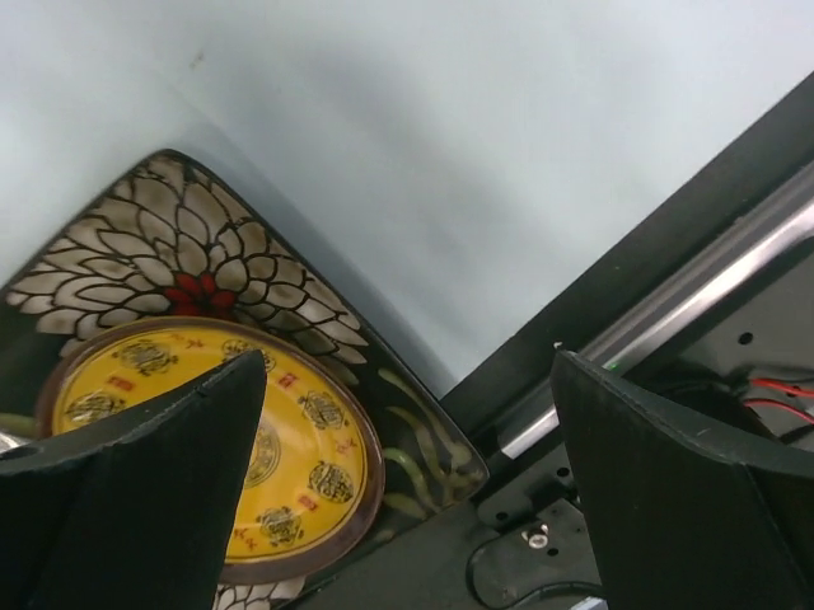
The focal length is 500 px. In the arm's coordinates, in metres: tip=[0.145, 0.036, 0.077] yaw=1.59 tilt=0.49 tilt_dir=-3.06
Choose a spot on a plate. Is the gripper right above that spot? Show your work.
Plate: pixel (314, 477)
Spot straight below the gripper: (410, 274)
Offset right in the image ≈ -0.046 m
Offset up in the image ≈ -0.095 m
Image right, in the arm's axes = (cos(yaw), sin(yaw)) = (cos(1.59), sin(1.59)) = (-0.019, 1.000)
Image up, in the arm's axes = (-sin(yaw), cos(yaw)) = (-1.000, -0.019)
Move = offset right × image right + offset up × image up = -0.046 × (-0.019, 1.000) + (-0.095) × (-1.000, -0.019) = (0.096, -0.044) m
Goal = tip + move = (0.145, 0.036) + (0.096, -0.044) = (0.241, -0.008) m
Distance to move = √(0.096² + (-0.044)²) = 0.106 m
Lined up (within 0.02 m)? 0.106 ≥ 0.02, so no
